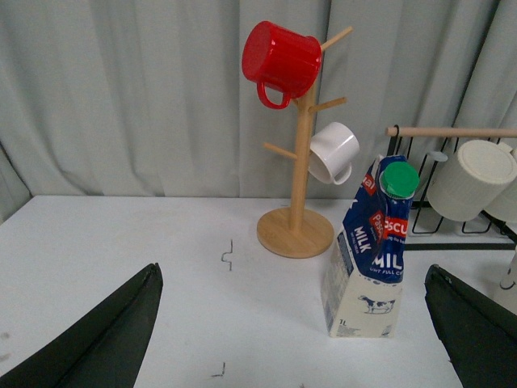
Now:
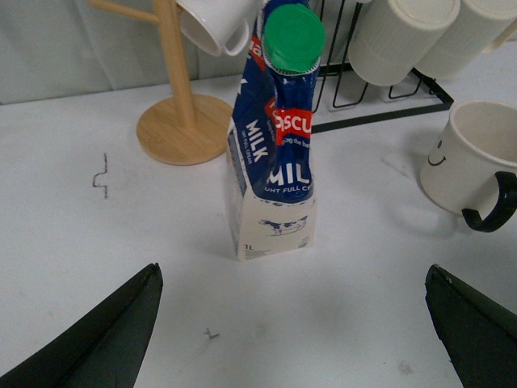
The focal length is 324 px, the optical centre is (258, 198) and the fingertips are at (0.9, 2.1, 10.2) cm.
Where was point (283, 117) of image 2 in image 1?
[389, 222]
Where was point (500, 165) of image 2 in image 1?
out of view
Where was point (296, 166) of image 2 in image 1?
[393, 256]
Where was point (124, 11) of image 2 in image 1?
[280, 151]
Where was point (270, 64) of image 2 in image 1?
[384, 191]
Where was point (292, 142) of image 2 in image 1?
[392, 239]
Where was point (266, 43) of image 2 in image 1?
[384, 179]
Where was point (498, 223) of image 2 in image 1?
out of view
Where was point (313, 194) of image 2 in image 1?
[402, 281]
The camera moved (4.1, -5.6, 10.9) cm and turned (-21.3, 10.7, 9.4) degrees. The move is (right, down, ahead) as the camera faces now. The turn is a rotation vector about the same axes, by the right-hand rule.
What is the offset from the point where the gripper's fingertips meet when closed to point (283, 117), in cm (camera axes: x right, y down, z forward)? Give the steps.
Match in image 1: (389, 222)
Lens distortion: small
With the camera's turn undone = (389, 222) rotated by (21.3, -10.7, -9.4) degrees = (320, 84)
Shift in x = 320 - 283 = 37 px
Pixels from centre = 320 - 258 = 62 px
Depth = (focal length × move right - pixels from centre × move ahead) / shift = (324 × 4.1 - 62 × 10.9) / 37 = (1328.4 - 675.8) / 37 = 652.6 / 37 = 17.6 cm
Right of the camera = (x - centre x) × depth / focal length = (283 - 258) × 17.6 / 324 = 1.4 cm
Down from the camera = (y - centre y) × depth / focal length = (117 - 198) × 17.6 / 324 = -4.4 cm
From the fingertips = (right, down, depth) - fingertips = (1.4, -4.4, 17.6) - (0.9, 2.1, 10.2) = (0.5, -6.5, 7.4) cm
Between the fingers? no
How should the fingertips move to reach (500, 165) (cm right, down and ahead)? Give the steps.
Match in image 1: out of view, so can't triangulate
Depth by eye ≈ 27.0 cm
Right of the camera ≈ 20.5 cm
Down from the camera ≈ -2.8 cm
From the fingertips = (right, down, depth) - fingertips = (20.5, -2.8, 27.0) - (0.9, 2.1, 10.2) = (19.6, -4.9, 16.8) cm
Between the fingers? no
